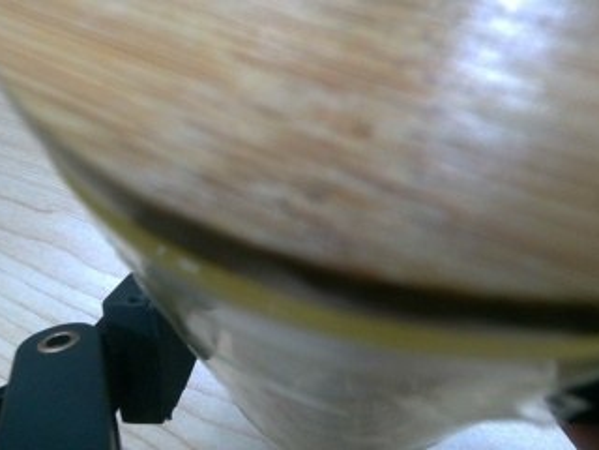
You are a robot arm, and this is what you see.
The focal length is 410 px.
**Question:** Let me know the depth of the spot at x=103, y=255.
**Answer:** 7.6 inches

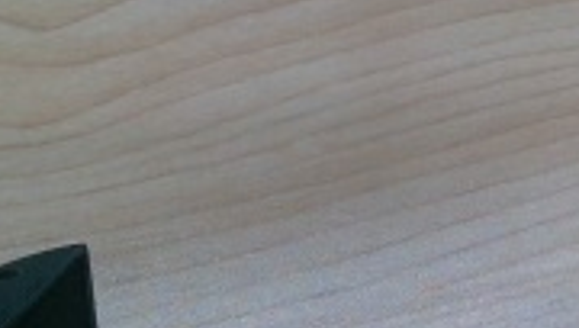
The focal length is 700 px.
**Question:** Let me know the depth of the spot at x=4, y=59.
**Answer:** 5.6 inches

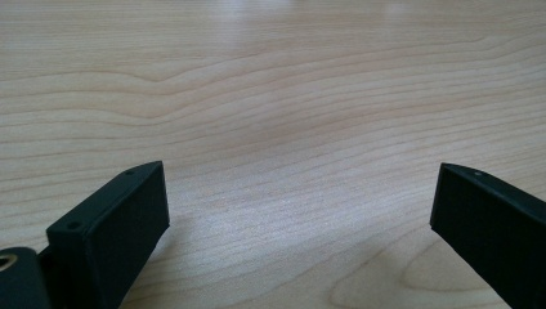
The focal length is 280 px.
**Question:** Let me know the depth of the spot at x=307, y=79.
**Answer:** 6.1 inches

